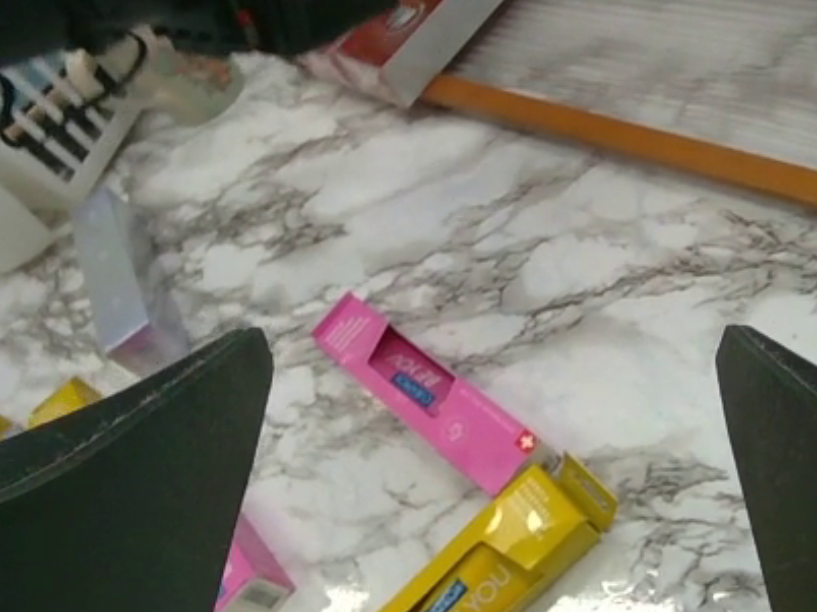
> right or left: where does the yellow carton at (541, 525) have to go to get to the pink-and-silver carton at (257, 586)?
A: left
B: right
A
> Moving the pink-and-silver carton at (257, 586) horizontally to reach the pink toothpaste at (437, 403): right or left?
A: right
B: left
A
> With the yellow carton at (541, 525) as the fixed target, is the pink toothpaste moved down or up in the image?
A: down
B: up
A
> For reaching the pink-and-silver carton at (257, 586), does the pink toothpaste go up or down in the picture?
A: up
B: down
B
